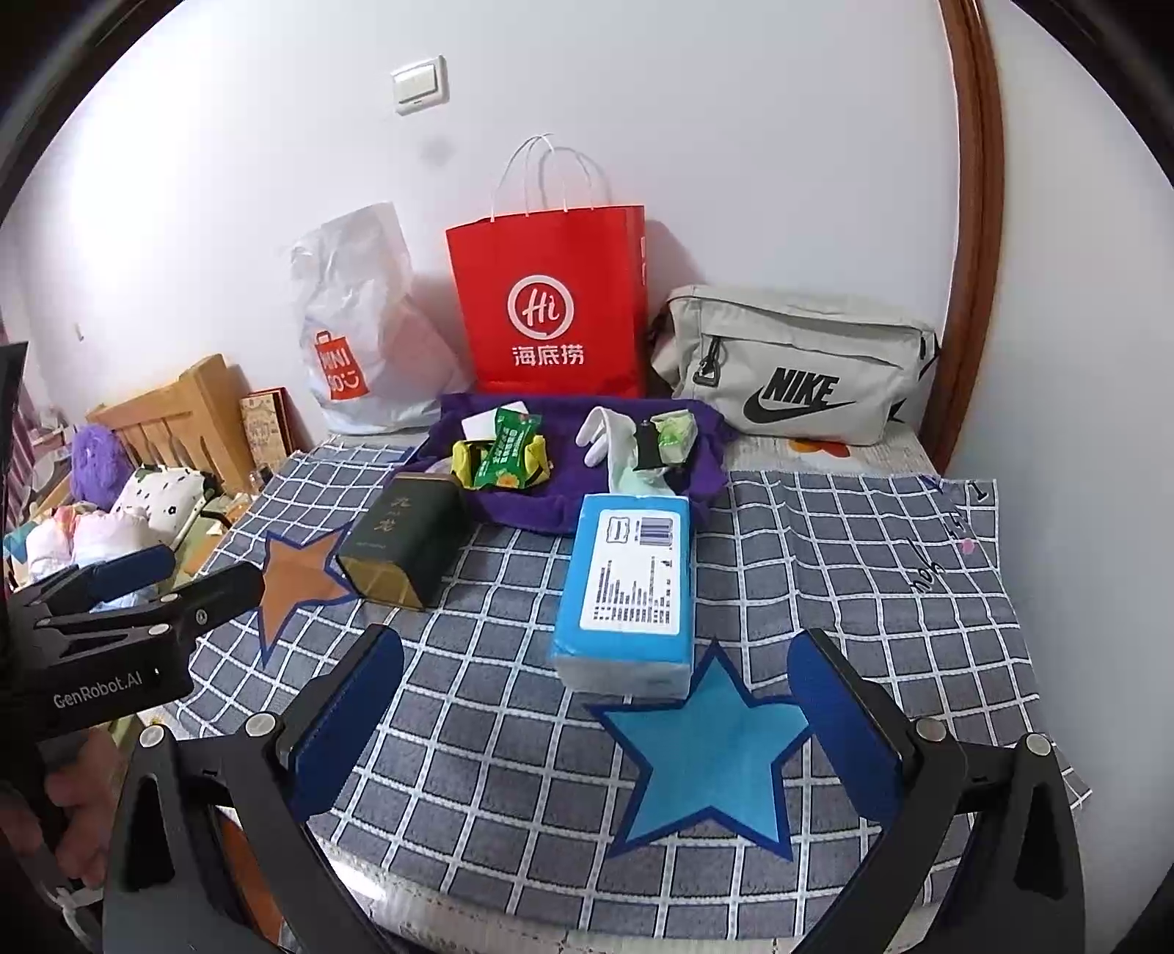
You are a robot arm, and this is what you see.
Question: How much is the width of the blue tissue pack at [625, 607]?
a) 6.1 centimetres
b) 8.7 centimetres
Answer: b) 8.7 centimetres

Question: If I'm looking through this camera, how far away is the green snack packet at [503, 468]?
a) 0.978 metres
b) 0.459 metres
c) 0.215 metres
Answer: b) 0.459 metres

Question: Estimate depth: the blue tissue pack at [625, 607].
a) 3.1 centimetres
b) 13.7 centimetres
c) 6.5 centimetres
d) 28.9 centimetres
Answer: d) 28.9 centimetres

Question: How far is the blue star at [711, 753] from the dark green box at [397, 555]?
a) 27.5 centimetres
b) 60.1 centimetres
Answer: a) 27.5 centimetres

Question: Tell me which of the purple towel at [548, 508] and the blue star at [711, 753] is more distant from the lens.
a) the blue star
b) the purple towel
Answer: b) the purple towel

